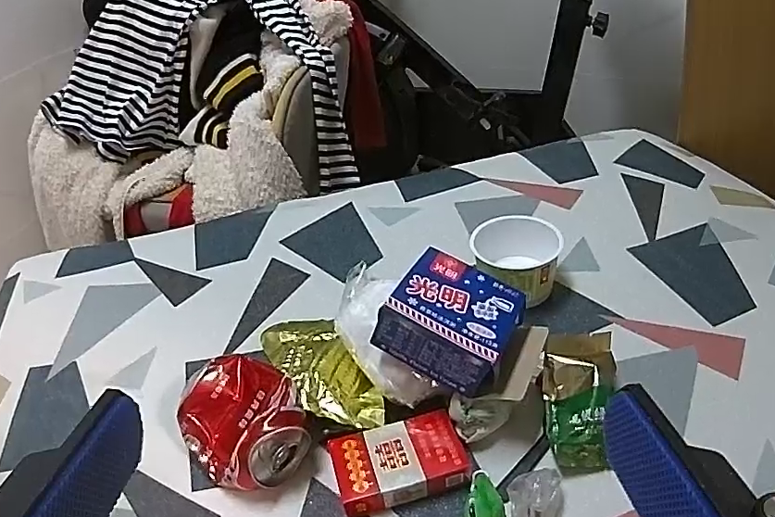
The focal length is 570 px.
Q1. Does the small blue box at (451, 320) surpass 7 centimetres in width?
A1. yes

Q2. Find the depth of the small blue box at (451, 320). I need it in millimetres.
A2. approximately 374 millimetres

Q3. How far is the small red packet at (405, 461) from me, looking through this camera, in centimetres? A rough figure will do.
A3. approximately 36 centimetres

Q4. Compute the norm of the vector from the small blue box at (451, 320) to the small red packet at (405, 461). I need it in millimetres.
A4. approximately 101 millimetres

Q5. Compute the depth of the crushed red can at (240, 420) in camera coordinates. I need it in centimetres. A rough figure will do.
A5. approximately 37 centimetres

